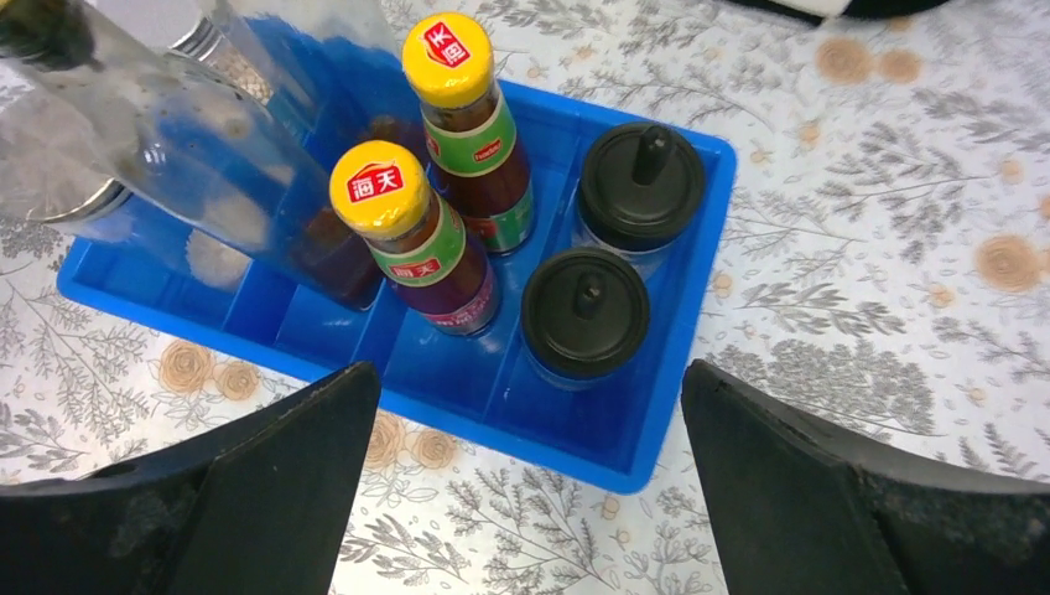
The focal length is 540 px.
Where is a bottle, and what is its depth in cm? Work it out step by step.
Pixel: (483, 174)
Edges: (427, 147), (512, 120)
Size in the image = √((512 − 427)² + (147 − 120)²) = 89 px
Actual size ≈ 3.9 cm
Distance = focal length × actual size ÷ size in the image = 540 × 3.9 ÷ 89 = 23.7 cm
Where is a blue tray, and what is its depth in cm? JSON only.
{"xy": [464, 387], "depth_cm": 35.5}
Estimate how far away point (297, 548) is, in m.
0.100
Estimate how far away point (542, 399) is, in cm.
35.1
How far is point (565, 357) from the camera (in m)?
0.247
